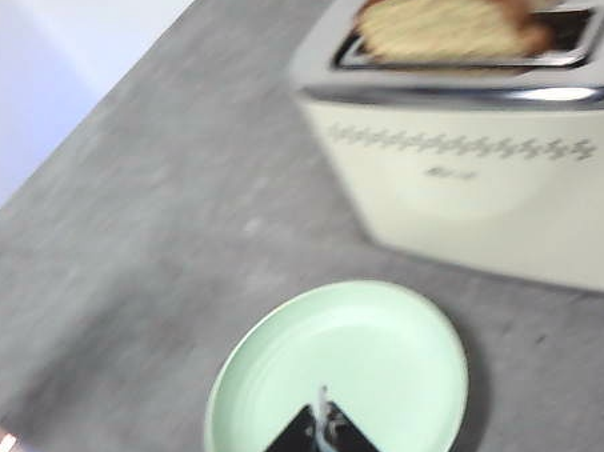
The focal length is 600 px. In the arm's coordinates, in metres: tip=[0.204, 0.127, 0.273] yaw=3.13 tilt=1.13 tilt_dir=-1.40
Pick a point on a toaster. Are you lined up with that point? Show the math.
Toaster: at (572, 166)
Where the gripper would land if lowered straight down: below the picture
Offset right in the picture ≈ 0.099 m
Offset up in the picture ≈ 0.199 m
Picture right, in the arm's axes = (cos(yaw), sin(yaw)) = (cos(3.13), sin(3.13)) = (-1.000, 0.012)
Picture up, in the arm's axes = (-sin(yaw), cos(yaw)) = (-0.012, -1.000)
Move = offset right × picture right + offset up × picture up = 0.099 × (-1.000, 0.012) + 0.199 × (-0.012, -1.000) = (-0.101, -0.198) m
New position = tip + move = (0.204, 0.127) + (-0.101, -0.198) = (0.103, -0.071) m
Distance to move = √((-0.101)² + (-0.198)²) = 0.222 m
Lined up (within 0.02 m)? 0.222 ≥ 0.02, so no
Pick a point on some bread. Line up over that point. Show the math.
Bread: at (412, 24)
Where the gripper would land if lowered straight down: below the picture
Offset right in the picture ≈ 0.035 m
Offset up in the picture ≈ 0.285 m
Picture right, in the arm's axes = (cos(yaw), sin(yaw)) = (cos(3.13), sin(3.13)) = (-1.000, 0.012)
Picture up, in the arm's axes = (-sin(yaw), cos(yaw)) = (-0.012, -1.000)
Move = offset right × picture right + offset up × picture up = 0.035 × (-1.000, 0.012) + 0.285 × (-0.012, -1.000) = (-0.038, -0.285) m
New position = tip + move = (0.204, 0.127) + (-0.038, -0.285) = (0.166, -0.158) m
Distance to move = √((-0.038)² + (-0.285)²) = 0.288 m
Already lined up (within 0.02 m)? 0.288 ≥ 0.02, so no
